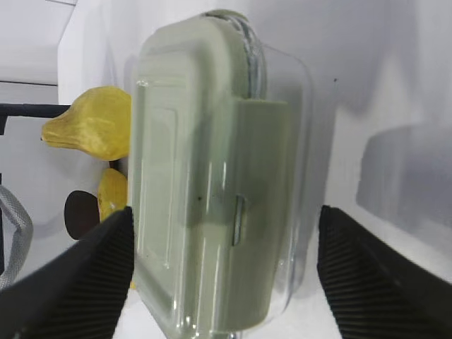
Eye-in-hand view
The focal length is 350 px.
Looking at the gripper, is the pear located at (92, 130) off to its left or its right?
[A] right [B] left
[B] left
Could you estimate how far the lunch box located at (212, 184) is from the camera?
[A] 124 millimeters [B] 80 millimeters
[A] 124 millimeters
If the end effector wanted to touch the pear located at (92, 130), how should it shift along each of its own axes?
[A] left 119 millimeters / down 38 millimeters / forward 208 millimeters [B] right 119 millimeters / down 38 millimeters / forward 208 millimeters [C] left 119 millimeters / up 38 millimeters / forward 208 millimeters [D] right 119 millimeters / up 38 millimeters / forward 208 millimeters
[A] left 119 millimeters / down 38 millimeters / forward 208 millimeters
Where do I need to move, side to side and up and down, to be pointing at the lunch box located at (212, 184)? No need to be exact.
Left 4 millimeters / up 13 millimeters.
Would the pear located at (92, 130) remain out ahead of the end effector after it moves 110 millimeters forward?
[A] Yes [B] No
[A] Yes
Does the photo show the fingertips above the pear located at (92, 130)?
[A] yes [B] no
[B] no
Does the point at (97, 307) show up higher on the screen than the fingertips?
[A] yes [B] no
[B] no
